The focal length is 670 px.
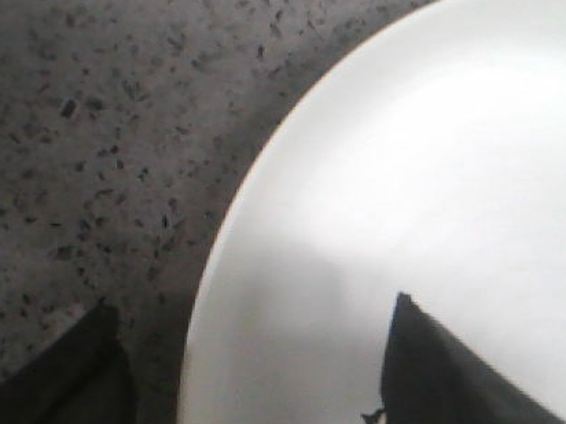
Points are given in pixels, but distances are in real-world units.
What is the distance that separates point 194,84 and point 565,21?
0.087 meters

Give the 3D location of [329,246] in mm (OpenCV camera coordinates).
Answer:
(10, 7, 146)

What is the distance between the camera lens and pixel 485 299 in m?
0.161

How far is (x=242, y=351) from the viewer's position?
0.451ft

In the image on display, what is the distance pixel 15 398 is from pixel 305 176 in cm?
7.1

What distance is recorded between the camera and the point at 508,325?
0.535 feet

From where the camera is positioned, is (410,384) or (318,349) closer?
(410,384)

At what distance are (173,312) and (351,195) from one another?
4.5 cm

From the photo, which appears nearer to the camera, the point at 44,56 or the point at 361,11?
the point at 44,56

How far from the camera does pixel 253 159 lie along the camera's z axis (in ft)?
0.480

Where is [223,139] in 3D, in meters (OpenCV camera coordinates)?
(-0.013, -0.016, 0.144)

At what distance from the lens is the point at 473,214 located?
16.2 centimetres

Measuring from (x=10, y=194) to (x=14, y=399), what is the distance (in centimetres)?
5.5

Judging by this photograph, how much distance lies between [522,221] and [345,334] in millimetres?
54

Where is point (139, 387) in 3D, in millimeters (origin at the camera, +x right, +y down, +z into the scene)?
(-29, 35, 134)

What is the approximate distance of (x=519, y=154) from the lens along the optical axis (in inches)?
6.59

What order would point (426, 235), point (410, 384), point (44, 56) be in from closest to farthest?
point (410, 384), point (44, 56), point (426, 235)

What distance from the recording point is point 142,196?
5.41 inches

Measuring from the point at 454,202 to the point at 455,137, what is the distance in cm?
1.5

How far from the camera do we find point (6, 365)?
0.126 m

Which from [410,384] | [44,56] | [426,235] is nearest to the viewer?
[410,384]

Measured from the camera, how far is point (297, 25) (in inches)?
6.01

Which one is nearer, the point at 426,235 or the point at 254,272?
the point at 254,272
